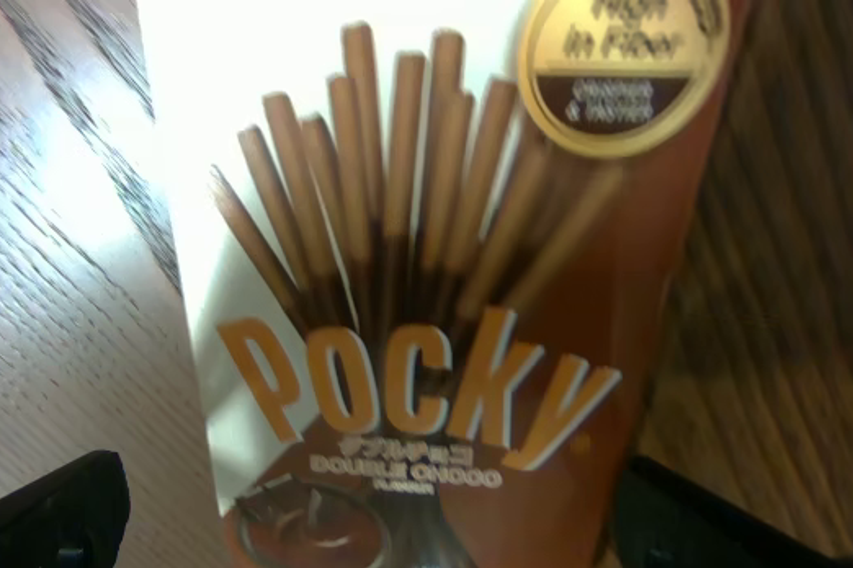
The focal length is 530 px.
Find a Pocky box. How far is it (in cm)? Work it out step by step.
Location: (432, 211)
Edge pixels: (185, 292), (664, 292)
Apparent size = 664 - 185 = 479 px
True size ≈ 7.4 cm
Depth = focal length × true size / apparent size = 530 × 7.4 / 479 = 8.2 cm
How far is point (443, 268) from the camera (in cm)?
7.9
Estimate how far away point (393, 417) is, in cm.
9.2
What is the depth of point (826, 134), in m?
0.090
